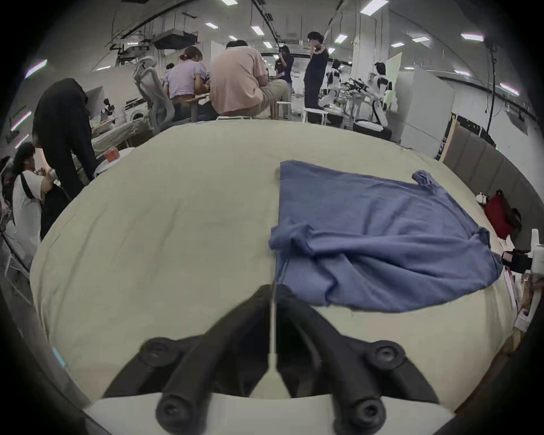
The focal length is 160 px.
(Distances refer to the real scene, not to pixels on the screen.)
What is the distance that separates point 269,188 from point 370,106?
336.3 cm

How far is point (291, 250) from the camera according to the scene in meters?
0.199

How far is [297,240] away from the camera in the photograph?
19.1cm

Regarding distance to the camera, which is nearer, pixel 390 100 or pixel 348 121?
pixel 390 100

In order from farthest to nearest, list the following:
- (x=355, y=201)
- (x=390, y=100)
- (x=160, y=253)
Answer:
1. (x=390, y=100)
2. (x=355, y=201)
3. (x=160, y=253)

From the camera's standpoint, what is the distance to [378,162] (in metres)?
0.450

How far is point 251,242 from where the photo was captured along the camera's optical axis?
0.211m

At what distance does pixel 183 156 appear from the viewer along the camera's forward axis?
1.415 feet

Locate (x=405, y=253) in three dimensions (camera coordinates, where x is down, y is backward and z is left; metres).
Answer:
(0.050, -0.170, -0.184)

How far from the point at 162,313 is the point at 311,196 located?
0.922ft

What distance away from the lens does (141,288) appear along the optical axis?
14.9 centimetres

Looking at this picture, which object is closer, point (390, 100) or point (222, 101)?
point (222, 101)

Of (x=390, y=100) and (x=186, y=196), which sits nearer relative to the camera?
(x=186, y=196)

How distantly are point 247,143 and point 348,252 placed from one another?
455 mm

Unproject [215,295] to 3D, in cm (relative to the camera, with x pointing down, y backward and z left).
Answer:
(8.5, -15.7, 6.2)

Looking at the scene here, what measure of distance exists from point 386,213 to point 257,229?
23.2 cm

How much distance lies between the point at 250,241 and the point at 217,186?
15.3cm

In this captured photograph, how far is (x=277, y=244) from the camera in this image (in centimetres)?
19.9

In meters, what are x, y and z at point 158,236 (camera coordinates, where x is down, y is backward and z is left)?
(0.029, -0.211, 0.176)

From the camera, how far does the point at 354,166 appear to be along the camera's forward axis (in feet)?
1.313

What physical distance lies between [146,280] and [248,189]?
0.740ft

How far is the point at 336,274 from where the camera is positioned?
0.559 feet

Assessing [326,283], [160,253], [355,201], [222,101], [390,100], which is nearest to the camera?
[326,283]
